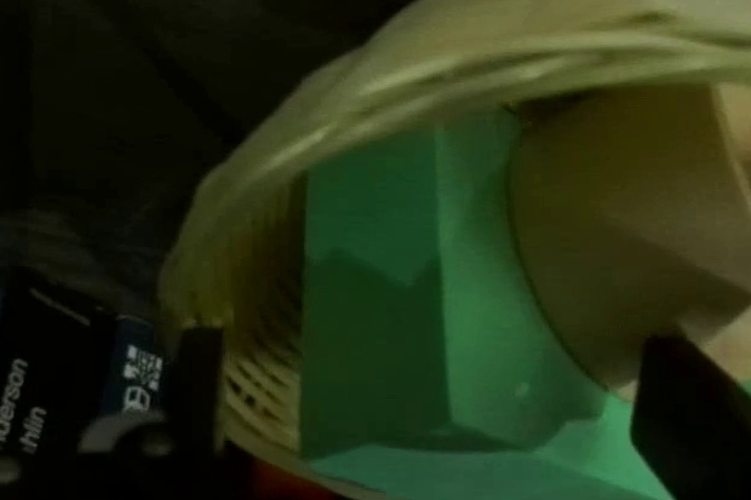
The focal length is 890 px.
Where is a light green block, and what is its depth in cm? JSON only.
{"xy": [460, 419], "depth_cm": 14.1}
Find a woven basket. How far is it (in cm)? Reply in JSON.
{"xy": [595, 1], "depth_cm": 11.8}
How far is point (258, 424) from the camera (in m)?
0.201
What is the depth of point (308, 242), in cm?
18.0
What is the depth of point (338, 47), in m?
0.186
